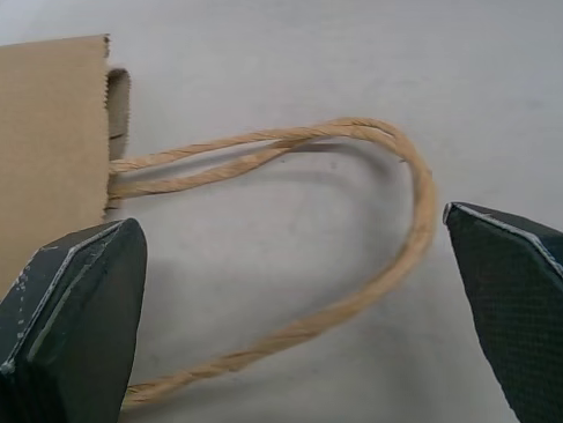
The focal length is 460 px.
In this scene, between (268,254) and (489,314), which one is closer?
(489,314)

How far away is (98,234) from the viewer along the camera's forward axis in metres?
0.079

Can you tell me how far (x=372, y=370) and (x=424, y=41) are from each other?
115mm

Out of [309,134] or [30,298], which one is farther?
[309,134]

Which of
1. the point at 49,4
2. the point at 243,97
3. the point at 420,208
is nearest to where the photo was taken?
the point at 420,208

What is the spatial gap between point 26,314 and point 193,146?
9.9 centimetres

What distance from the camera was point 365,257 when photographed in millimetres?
125

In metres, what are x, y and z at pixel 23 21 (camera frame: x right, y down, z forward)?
(-0.134, -0.100, 0.224)

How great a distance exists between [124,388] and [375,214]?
3.22 inches

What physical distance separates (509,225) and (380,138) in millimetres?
65

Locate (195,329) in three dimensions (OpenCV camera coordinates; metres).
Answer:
(-0.023, 0.032, 0.122)

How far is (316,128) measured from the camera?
147 millimetres

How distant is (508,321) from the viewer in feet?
0.267

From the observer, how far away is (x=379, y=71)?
158 mm

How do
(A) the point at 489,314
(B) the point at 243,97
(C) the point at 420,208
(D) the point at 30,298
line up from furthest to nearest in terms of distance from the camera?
(B) the point at 243,97 > (C) the point at 420,208 > (A) the point at 489,314 > (D) the point at 30,298

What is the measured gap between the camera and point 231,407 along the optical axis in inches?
4.27

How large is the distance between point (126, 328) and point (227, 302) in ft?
0.154

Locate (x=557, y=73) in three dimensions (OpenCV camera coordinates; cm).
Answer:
(8.6, -4.3, 14.6)

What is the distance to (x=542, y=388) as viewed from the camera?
0.073 meters

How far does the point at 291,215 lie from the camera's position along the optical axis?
13.6 centimetres

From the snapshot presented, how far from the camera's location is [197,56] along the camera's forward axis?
179 mm

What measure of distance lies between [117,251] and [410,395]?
2.80 inches

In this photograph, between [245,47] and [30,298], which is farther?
[245,47]
